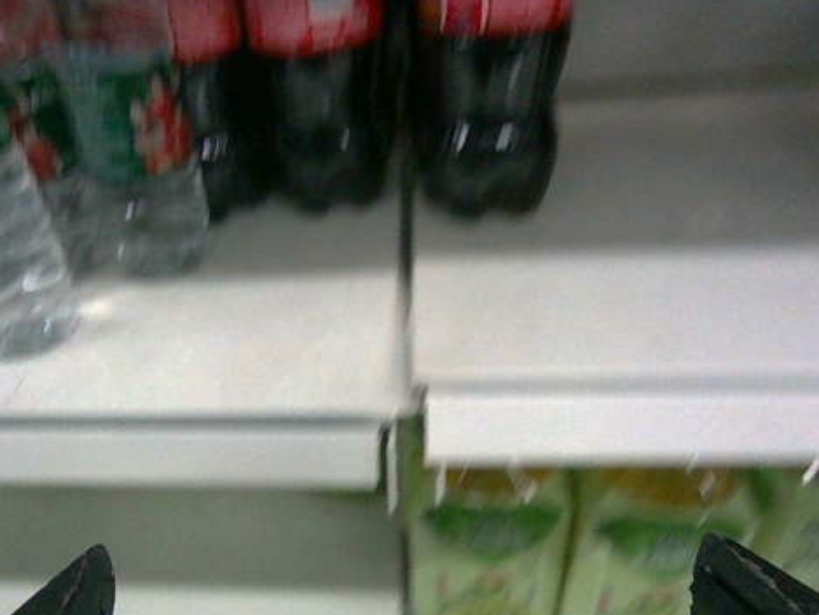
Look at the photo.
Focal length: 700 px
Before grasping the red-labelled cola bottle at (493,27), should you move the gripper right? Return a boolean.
true
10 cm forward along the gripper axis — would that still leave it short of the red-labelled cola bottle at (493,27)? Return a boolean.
true
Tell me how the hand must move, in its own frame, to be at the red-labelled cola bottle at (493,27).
right by 6.2 cm; up by 6.0 cm; forward by 30.4 cm
